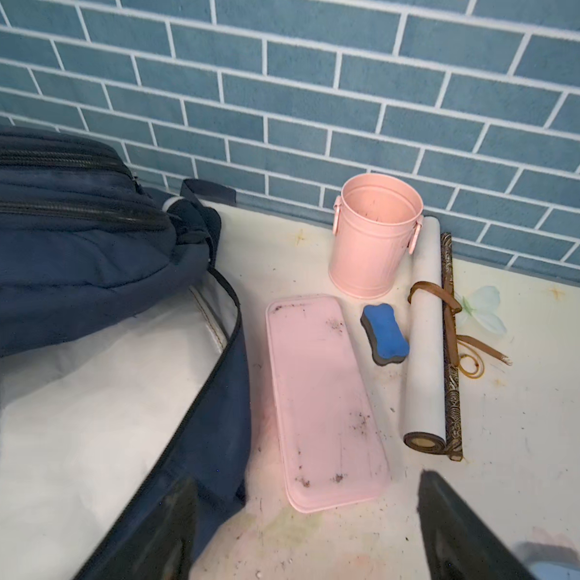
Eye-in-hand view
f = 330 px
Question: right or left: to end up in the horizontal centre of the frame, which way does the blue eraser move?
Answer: left

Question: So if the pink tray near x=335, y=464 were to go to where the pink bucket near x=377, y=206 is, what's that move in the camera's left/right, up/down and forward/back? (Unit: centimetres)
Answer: right by 7.2; up by 24.8; forward by 15.7

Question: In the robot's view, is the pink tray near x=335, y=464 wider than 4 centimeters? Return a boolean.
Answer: True

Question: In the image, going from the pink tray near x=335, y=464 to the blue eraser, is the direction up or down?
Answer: up

